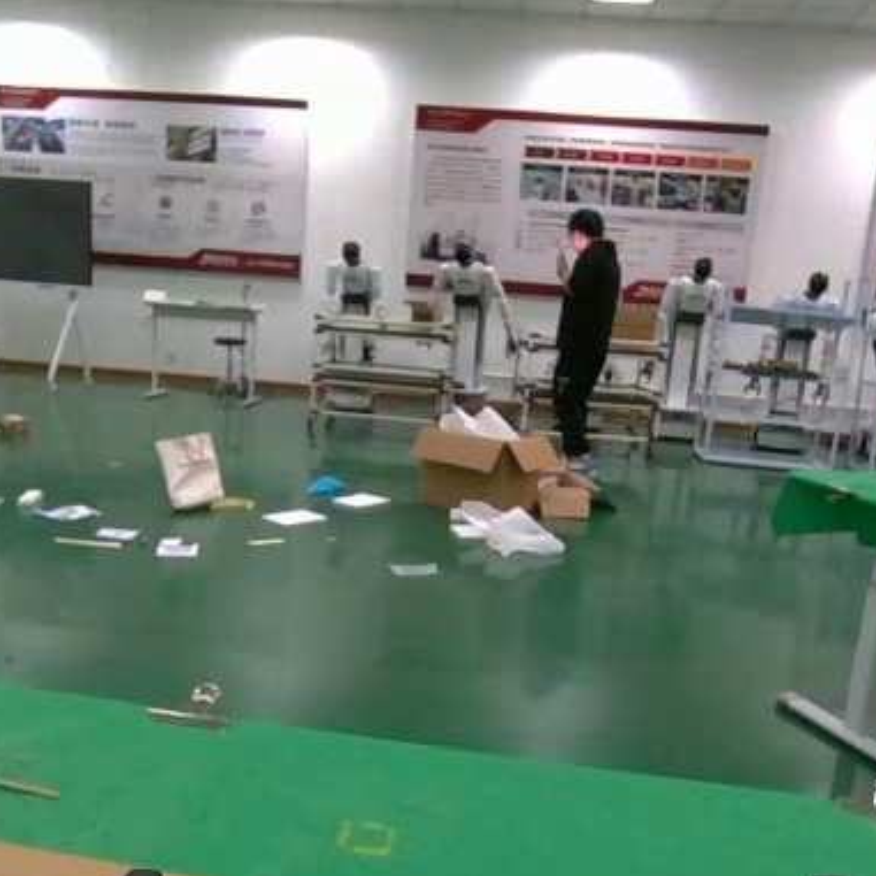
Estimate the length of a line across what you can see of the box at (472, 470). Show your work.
Real span ≈ 57.5 cm
Endpoints: (420, 466), (539, 476)
Span in the image = √((539 - 420)² + (476 - 466)²) = 119 px
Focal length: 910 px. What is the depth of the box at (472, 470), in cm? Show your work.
Depth = focal length × real span / span in the image = 910 × 57.5 / 119 = 439.7 cm
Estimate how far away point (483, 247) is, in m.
6.347
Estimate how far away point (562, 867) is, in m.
0.630
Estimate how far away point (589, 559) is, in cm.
378.6
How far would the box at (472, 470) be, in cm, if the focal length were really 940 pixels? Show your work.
Depth = focal length × real span / span in the image = 940 × 57.5 / 119 = 454.2 cm
